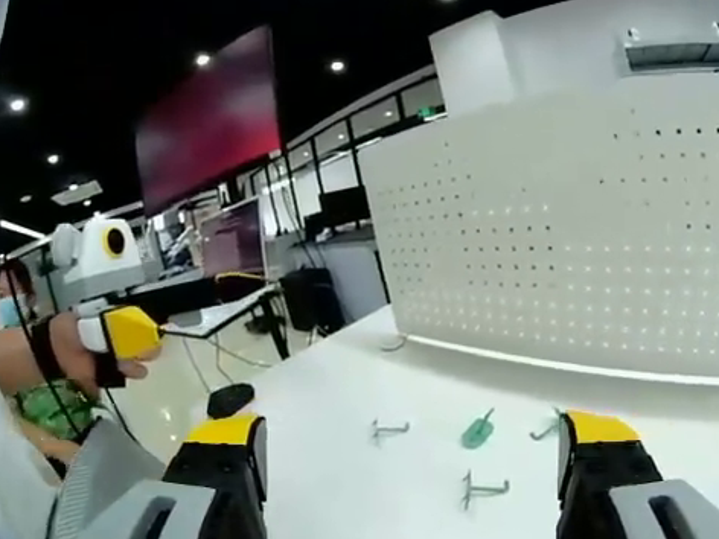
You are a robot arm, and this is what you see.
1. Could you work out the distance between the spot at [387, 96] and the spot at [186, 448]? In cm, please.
458 cm
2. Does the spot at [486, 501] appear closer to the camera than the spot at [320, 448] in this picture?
yes
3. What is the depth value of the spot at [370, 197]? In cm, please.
57 cm
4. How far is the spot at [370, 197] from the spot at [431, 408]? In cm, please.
37 cm
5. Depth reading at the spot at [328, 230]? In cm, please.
303 cm
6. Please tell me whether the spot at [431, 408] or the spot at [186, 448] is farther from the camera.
the spot at [431, 408]
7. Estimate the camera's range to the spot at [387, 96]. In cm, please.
395 cm
